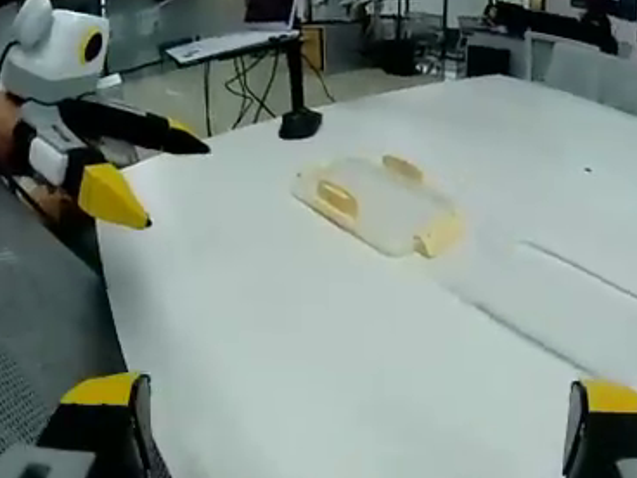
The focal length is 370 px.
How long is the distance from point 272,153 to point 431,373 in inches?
15.54

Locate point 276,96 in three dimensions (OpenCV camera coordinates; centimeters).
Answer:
(-43.9, -139.6, 338.8)

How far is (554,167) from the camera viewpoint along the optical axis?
429mm

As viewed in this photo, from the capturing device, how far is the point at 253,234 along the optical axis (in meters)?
0.35

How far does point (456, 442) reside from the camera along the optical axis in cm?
17.2

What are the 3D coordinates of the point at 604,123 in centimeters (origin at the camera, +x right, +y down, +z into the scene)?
(63.0, -24.3, 59.2)

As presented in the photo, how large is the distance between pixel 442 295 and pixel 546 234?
0.475ft

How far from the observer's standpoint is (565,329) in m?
0.22

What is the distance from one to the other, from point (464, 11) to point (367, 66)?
63.16 inches

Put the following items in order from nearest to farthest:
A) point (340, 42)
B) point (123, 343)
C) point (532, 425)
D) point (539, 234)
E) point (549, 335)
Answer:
point (532, 425) → point (549, 335) → point (123, 343) → point (539, 234) → point (340, 42)

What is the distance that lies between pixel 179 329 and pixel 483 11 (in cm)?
492.1

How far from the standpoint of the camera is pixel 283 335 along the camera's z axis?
0.827ft

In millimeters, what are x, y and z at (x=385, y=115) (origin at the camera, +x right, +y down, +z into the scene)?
(120, -225, 630)

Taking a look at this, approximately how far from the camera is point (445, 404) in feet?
0.64

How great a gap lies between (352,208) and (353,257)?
4.7cm

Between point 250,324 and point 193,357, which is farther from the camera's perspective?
point 250,324

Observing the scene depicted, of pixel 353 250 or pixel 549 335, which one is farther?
pixel 353 250

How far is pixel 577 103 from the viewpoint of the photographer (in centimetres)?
73.0

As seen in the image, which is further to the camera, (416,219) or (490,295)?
(416,219)

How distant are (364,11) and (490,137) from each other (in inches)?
188.61

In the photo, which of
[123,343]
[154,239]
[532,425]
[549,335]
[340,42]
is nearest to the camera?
[532,425]

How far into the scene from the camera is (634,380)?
0.17 metres

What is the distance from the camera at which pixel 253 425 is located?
19.6 cm
